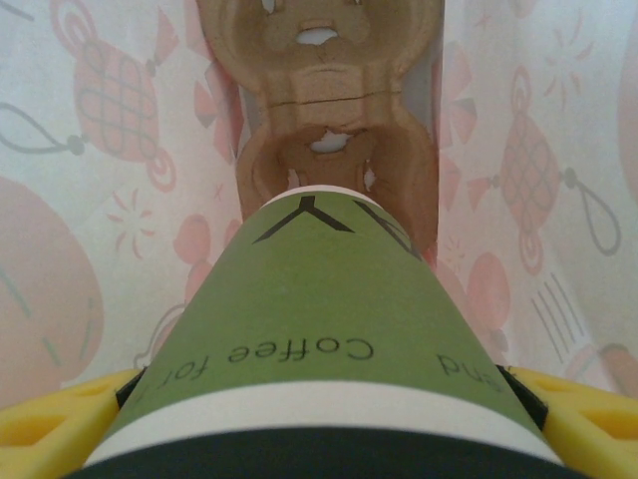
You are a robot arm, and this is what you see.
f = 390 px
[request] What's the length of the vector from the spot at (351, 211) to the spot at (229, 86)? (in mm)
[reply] Straight line: 130 millimeters.
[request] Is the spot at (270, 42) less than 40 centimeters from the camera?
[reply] yep
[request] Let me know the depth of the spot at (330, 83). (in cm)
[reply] Approximately 18.7 centimeters.
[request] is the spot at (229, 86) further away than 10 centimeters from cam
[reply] yep
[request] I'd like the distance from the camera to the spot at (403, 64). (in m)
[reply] Approximately 0.184 meters.
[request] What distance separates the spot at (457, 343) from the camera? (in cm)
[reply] Estimated at 6.6 centimeters.
